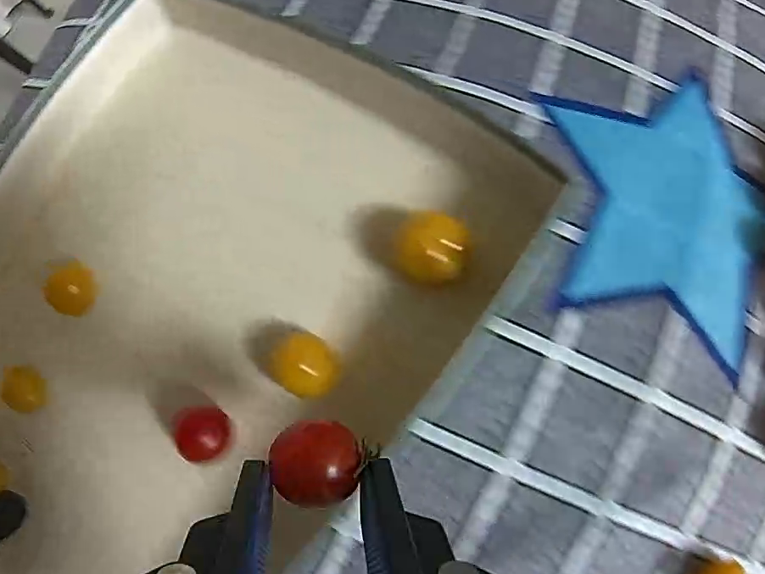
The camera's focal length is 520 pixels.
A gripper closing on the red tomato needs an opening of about 22mm.
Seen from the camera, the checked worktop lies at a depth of 166mm.
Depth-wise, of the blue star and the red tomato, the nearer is the red tomato.
